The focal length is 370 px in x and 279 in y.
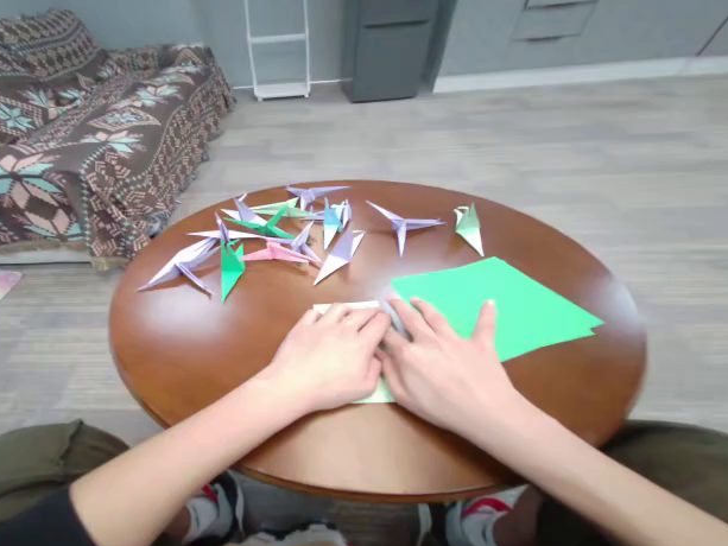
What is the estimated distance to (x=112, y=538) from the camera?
0.610 ft

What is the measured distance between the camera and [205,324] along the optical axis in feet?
1.297

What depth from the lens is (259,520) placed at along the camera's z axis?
0.675m

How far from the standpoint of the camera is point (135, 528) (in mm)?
197

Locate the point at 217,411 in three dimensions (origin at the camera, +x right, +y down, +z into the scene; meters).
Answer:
(-0.109, 0.141, 0.261)

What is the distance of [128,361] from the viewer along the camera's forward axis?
13.25 inches

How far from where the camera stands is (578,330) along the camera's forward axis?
1.425ft

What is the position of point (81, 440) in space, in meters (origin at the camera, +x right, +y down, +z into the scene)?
(-0.269, 0.217, 0.300)

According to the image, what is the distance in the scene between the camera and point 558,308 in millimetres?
458

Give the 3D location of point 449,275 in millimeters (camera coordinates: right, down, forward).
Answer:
(99, 4, 497)

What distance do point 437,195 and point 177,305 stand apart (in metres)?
0.480

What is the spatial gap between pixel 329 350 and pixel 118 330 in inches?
10.12

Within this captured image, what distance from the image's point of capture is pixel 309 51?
127.16 inches

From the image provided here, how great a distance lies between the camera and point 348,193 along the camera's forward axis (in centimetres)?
62.4
